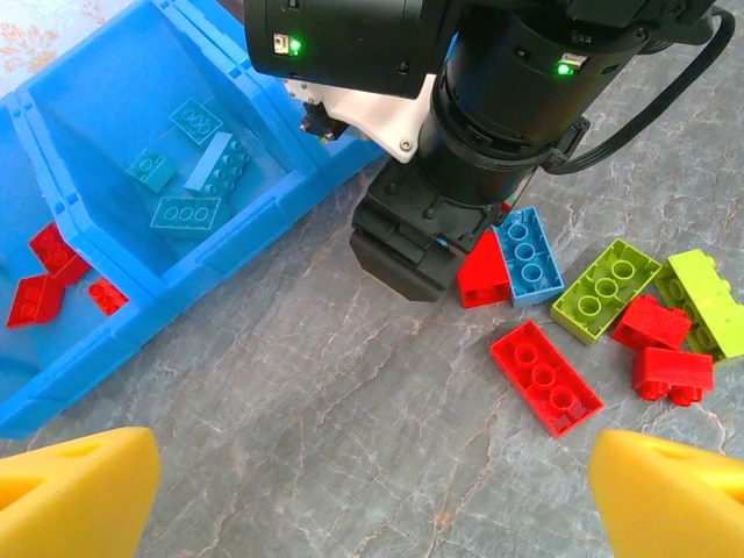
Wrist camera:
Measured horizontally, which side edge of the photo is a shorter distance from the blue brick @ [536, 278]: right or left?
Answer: right
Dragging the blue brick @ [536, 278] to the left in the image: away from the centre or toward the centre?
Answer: toward the centre
